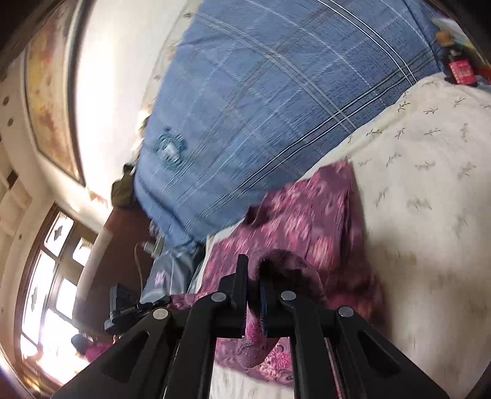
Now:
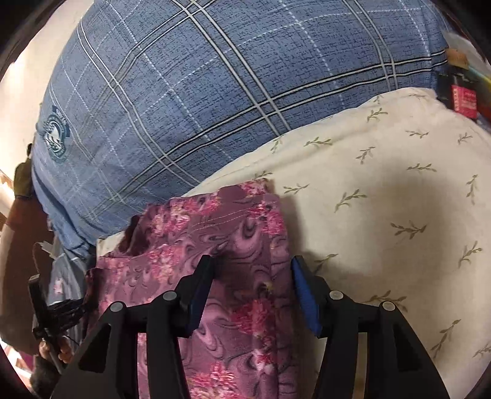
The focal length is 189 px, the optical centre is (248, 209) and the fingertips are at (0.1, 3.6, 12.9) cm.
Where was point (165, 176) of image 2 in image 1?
[277, 172]
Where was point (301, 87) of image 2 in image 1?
[356, 100]
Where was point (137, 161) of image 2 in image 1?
[255, 162]
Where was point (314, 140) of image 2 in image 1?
[370, 131]
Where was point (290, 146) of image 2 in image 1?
[358, 138]
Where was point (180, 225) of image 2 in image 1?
[294, 200]
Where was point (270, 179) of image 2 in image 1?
[350, 160]
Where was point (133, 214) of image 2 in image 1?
[249, 205]
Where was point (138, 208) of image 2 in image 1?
[253, 200]
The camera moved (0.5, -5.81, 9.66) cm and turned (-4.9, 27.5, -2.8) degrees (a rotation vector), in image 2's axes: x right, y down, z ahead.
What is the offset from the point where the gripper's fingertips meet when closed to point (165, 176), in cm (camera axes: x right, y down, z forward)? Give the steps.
Same point in image 1: (277, 172)
Lens distortion: small
Without the rotation = (277, 172) rotated by (4.9, -27.5, 2.8) degrees = (186, 152)
Shift in y = 152 − 176 = -24 px
Pixels from centre = 152 − 209 = -57 px
Depth = (focal length × move down − pixels from centre × move ahead) / shift = (189 × (-5.81) − (-57) × 9.66) / (-24) = (-1098.09 − (-550.62)) / (-24) = -547.47 / (-24) = 22.8 cm
Right of the camera ≈ -10.9 cm
Down from the camera ≈ -4.2 cm
From the fingertips = (right, down, depth) − fingertips = (-10.9, -4.2, 22.8) − (0.1, 3.6, 12.9) = (-11.0, -7.8, 9.9) cm
If I closed now, would that point be between the fingertips? no
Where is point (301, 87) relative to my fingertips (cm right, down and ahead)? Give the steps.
Same point in image 1: (356, 100)
Lens distortion: too large to triangulate
Depth by eye ≈ 13.9 cm
Right of the camera ≈ 4.7 cm
Down from the camera ≈ -10.9 cm
From the fingertips = (right, down, depth) − fingertips = (4.7, -10.9, 13.9) − (0.1, 3.6, 12.9) = (4.6, -14.5, 1.0) cm
If I closed now, would that point be between the fingertips? no
